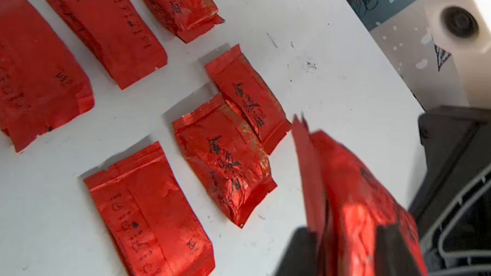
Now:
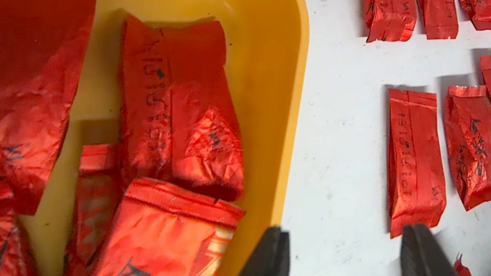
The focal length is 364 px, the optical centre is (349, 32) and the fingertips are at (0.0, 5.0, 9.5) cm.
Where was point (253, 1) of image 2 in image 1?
out of view
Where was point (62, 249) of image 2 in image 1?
out of view
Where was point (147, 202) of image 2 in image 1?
out of view
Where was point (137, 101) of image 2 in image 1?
out of view
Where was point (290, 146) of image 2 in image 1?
out of view
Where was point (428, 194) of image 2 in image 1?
[183, 253]
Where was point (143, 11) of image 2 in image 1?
out of view
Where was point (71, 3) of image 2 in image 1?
out of view
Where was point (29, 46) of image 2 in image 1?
out of view
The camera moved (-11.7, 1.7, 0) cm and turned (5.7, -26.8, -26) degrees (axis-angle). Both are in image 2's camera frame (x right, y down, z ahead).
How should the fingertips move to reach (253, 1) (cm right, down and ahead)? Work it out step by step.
Same point in image 1: out of view, so can't triangulate
Depth by eye ≈ 22.8 cm
Right of the camera = (x − centre x) × depth ÷ focal length = (253 − 349) × 22.8 ÷ 364 = -6.0 cm
Down from the camera = (y − centre y) × depth ÷ focal length = (1 − 32) × 22.8 ÷ 364 = -1.9 cm
From the fingertips = (right, down, depth) − fingertips = (-6.0, -1.9, 22.8) − (0.0, 5.0, 9.5) = (-6.0, -6.9, 13.3) cm
Between the fingers? no
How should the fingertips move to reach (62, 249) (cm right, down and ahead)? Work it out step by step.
Same point in image 1: out of view, so can't triangulate
Depth by eye ≈ 17.0 cm
Right of the camera ≈ -13.4 cm
Down from the camera ≈ 9.5 cm
From the fingertips = (right, down, depth) − fingertips = (-13.4, 9.5, 17.0) − (0.0, 5.0, 9.5) = (-13.4, 4.5, 7.5) cm
Between the fingers? no
